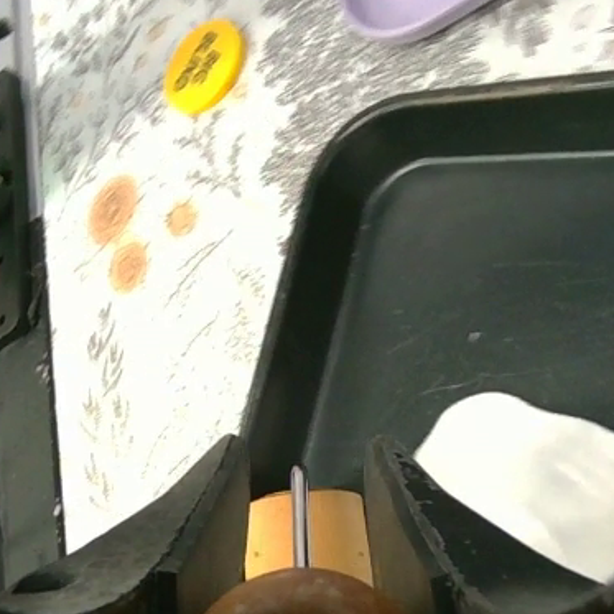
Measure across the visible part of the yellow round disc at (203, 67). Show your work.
Physical span ~ 4.9 cm
Edges: (169, 102), (239, 32)
Span in the image = sqrt((239 - 169)**2 + (102 - 32)**2) = 99 px
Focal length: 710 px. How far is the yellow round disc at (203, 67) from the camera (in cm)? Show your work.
Distance from the camera = focal length * physical span / span in the image = 710 * 4.9 / 99 = 35.1 cm
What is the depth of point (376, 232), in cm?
27.7
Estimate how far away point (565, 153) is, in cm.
24.0
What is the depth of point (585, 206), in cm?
23.2
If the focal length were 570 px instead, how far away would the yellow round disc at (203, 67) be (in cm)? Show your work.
Distance from the camera = focal length * physical span / span in the image = 570 * 4.9 / 99 = 28.2 cm
